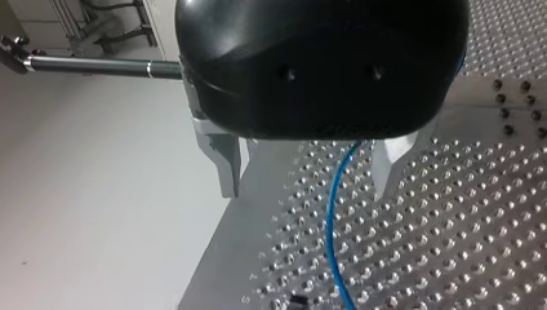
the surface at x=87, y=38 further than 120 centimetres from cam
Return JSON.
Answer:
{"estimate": true}
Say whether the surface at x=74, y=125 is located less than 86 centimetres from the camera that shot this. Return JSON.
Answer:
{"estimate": false}
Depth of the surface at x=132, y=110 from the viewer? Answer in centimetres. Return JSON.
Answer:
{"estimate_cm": 179}
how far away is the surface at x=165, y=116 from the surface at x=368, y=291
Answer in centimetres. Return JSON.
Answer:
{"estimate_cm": 157}
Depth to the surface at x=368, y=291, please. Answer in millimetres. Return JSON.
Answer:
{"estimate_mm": 288}
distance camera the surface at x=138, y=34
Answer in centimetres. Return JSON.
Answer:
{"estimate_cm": 214}
